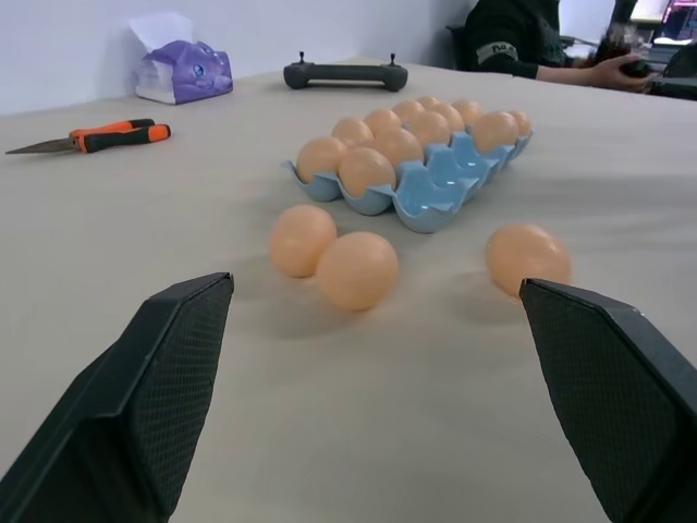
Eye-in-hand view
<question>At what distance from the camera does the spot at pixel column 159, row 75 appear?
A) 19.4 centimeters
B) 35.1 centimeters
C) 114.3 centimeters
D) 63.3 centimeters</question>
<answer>D</answer>
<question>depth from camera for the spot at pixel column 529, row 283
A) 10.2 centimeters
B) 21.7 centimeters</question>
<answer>A</answer>
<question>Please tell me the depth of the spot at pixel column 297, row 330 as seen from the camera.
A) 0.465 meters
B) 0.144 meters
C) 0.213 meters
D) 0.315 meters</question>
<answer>C</answer>
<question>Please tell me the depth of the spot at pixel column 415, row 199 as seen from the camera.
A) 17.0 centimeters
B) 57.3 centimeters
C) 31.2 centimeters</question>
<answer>C</answer>
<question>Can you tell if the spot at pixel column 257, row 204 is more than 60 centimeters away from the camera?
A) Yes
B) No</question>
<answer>B</answer>
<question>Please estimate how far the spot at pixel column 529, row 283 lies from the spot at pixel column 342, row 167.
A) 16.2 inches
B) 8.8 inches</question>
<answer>B</answer>
